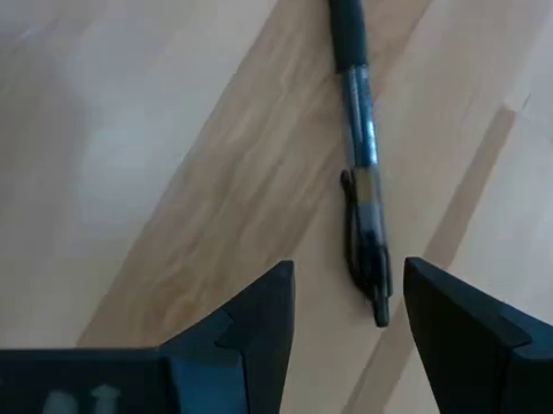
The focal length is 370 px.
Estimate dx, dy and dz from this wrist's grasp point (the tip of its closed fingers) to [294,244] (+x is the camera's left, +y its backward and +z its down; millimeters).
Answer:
(15, -19, -7)

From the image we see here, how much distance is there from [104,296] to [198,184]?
1.77 inches

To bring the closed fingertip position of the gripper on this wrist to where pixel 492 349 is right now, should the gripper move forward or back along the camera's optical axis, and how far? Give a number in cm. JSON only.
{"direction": "back", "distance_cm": 4.9}

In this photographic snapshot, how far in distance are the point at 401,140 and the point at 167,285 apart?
0.093m

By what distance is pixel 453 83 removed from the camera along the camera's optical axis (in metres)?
0.132

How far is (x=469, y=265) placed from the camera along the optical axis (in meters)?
0.135

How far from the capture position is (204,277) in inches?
4.86

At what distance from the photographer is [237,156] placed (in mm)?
124

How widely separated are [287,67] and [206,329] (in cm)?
9.1

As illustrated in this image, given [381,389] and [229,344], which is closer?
[229,344]

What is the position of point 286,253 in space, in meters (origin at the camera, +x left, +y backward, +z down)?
(-0.004, -0.126, 0.016)

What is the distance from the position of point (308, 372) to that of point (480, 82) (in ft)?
0.406

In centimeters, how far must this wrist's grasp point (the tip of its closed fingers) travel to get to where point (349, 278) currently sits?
2.3

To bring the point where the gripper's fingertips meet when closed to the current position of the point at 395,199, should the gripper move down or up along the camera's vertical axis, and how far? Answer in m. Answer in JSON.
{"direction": "up", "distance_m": 0.023}

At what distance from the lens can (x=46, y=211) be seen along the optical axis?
0.384 feet

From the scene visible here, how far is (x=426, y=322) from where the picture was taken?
0.085 metres

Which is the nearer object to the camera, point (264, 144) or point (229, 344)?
point (229, 344)

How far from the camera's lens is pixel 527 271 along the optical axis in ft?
0.455

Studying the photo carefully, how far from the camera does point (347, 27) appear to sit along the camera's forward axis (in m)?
0.120

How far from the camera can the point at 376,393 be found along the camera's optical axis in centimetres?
13.2

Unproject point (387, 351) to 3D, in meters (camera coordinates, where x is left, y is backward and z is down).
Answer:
(-0.041, -0.132, 0.053)

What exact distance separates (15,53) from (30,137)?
0.079 feet

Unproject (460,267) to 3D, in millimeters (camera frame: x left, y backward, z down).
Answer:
(-70, -135, 23)

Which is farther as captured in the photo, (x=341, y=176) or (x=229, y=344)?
(x=341, y=176)

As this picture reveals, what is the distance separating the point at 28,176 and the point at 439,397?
0.126 meters
